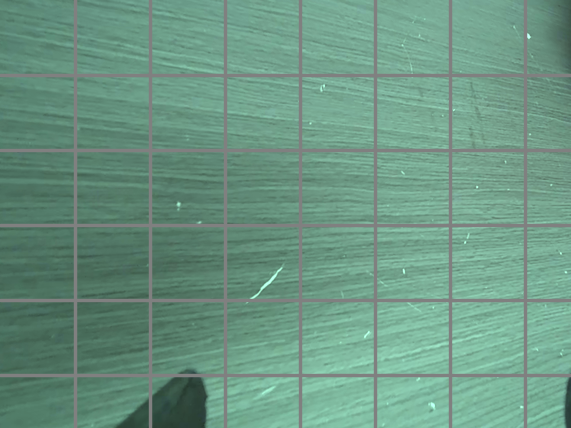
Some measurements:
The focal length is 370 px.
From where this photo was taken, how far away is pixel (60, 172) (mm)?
195 millimetres.
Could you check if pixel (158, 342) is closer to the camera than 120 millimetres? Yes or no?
No.
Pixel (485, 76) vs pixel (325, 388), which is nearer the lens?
Pixel (325, 388).
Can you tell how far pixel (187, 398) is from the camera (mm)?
101 millimetres.
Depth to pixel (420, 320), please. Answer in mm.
216 millimetres.
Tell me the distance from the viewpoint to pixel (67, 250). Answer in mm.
188 millimetres.
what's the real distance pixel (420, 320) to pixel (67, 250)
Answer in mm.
179 millimetres.
